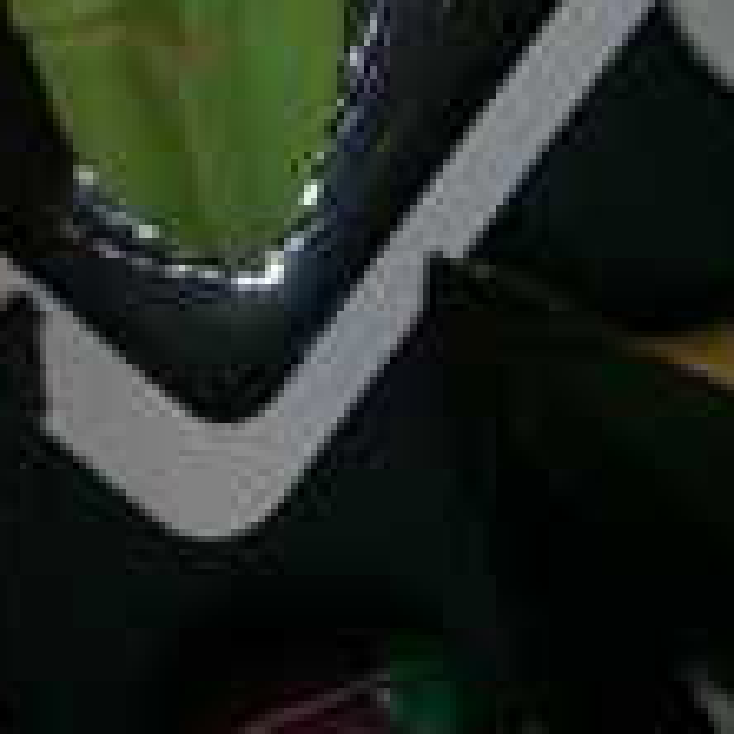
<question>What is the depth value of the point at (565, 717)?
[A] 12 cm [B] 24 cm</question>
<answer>A</answer>
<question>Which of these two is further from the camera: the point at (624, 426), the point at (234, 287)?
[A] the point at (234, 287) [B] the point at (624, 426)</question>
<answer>A</answer>
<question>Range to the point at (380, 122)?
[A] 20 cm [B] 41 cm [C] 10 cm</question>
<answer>A</answer>
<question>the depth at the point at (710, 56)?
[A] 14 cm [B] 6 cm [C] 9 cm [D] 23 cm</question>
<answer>D</answer>
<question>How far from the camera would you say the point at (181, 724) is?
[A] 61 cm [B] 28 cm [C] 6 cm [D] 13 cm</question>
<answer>B</answer>
